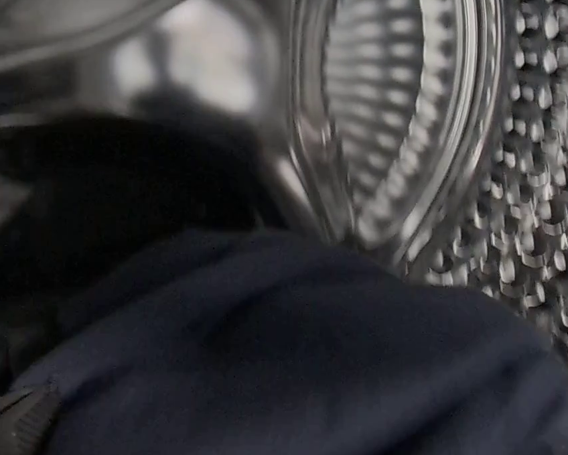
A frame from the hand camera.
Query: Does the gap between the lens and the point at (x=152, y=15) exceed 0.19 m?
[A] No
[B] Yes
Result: [A] No
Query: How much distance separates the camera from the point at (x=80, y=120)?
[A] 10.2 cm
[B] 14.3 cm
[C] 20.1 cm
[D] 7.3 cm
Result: [B] 14.3 cm
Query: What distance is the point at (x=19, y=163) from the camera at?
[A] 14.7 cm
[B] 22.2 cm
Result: [A] 14.7 cm
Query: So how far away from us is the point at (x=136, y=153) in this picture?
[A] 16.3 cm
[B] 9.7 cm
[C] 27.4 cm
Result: [A] 16.3 cm
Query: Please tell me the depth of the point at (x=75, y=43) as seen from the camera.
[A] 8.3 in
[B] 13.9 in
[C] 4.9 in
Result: [C] 4.9 in
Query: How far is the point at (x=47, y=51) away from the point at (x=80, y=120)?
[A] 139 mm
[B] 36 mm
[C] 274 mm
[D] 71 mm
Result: [B] 36 mm
